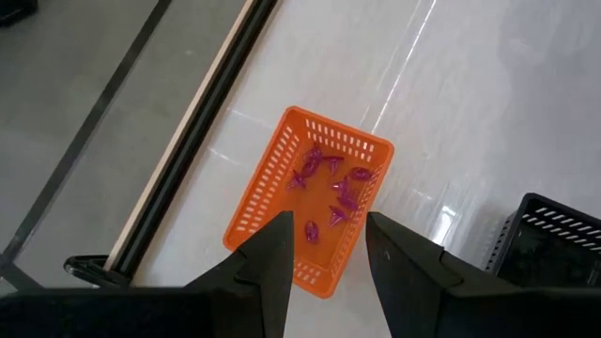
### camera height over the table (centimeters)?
The camera is at 33.6cm.

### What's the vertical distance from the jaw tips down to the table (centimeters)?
I'd estimate 22.5cm.

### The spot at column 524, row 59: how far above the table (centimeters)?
It's 0.0cm up.

